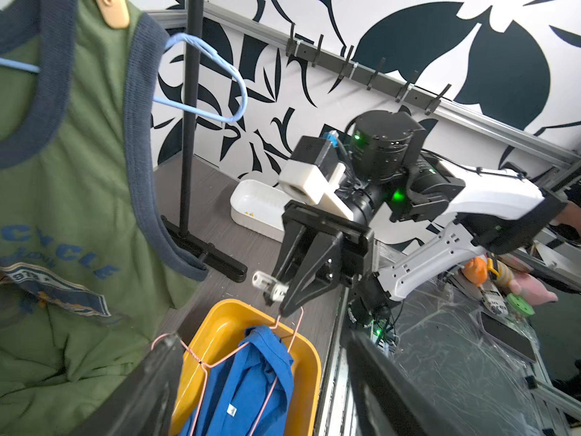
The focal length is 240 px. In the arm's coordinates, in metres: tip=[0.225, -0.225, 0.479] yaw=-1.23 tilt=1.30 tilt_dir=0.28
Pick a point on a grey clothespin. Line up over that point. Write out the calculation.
Grey clothespin: pixel (267, 285)
Spot straight below the gripper: below the image
Offset right in the image ≈ 0.029 m
Offset up in the image ≈ 0.088 m
Image right, in the arm's axes = (cos(yaw), sin(yaw)) = (cos(-1.23), sin(-1.23)) = (0.334, -0.942)
Image up, in the arm's axes = (-sin(yaw), cos(yaw)) = (0.942, 0.334)
Move = offset right * image right + offset up * image up = 0.029 * (0.334, -0.942) + 0.088 * (0.942, 0.334) = (0.093, 0.002) m
Target = tip + move = (0.225, -0.225) + (0.093, 0.002) = (0.318, -0.223) m
Distance to move = sqrt(0.093^2 + 0.002^2) = 0.093 m
Lined up before the move (within 0.02 m)? 0.093 >= 0.02, so no
